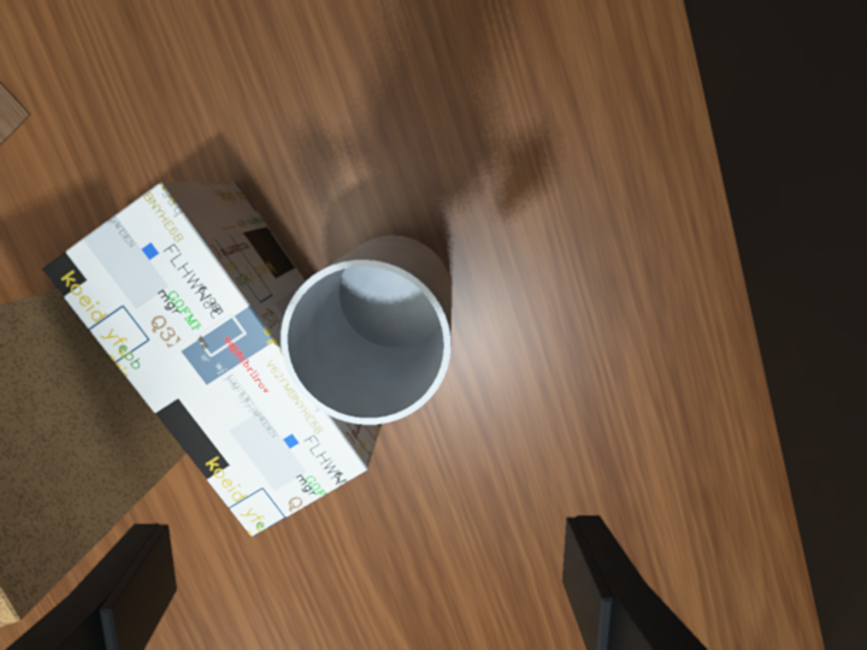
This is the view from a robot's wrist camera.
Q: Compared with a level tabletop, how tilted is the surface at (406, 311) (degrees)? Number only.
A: 0
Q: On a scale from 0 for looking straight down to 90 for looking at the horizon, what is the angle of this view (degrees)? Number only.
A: 14
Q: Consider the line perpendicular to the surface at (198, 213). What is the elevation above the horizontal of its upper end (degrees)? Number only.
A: 0
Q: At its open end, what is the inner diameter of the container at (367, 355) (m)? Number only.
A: 0.068
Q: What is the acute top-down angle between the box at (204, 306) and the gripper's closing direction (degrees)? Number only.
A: 57
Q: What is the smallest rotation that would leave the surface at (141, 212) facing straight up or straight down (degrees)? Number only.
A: 0
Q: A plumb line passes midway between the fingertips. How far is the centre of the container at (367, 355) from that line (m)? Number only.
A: 0.024
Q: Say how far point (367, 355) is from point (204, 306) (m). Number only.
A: 0.103
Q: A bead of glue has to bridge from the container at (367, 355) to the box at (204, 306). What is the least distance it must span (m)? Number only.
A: 0.005
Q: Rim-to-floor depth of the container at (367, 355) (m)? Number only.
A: 0.116
